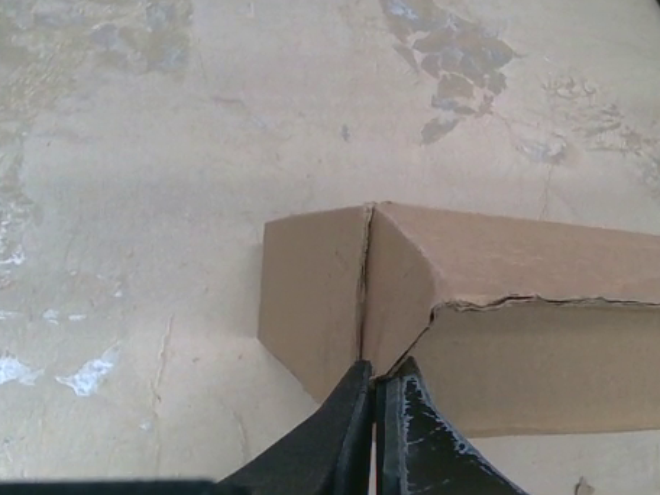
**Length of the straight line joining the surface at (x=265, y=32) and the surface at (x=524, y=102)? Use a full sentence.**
The Euclidean distance from the surface at (x=265, y=32) to the surface at (x=524, y=102) measures 18.7 cm.

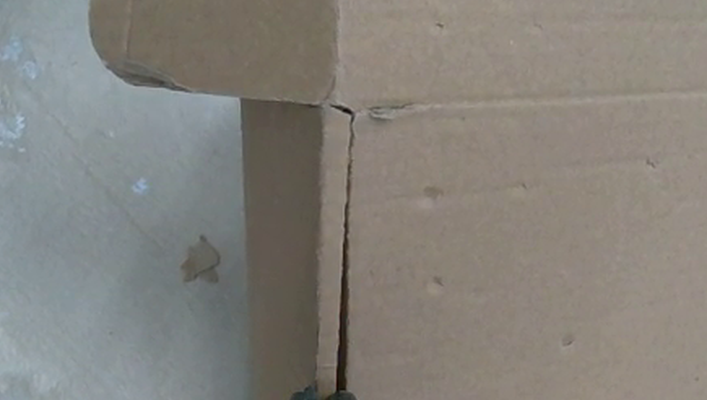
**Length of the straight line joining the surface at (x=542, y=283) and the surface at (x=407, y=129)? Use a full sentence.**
The Euclidean distance from the surface at (x=542, y=283) to the surface at (x=407, y=129) measures 5.1 cm.

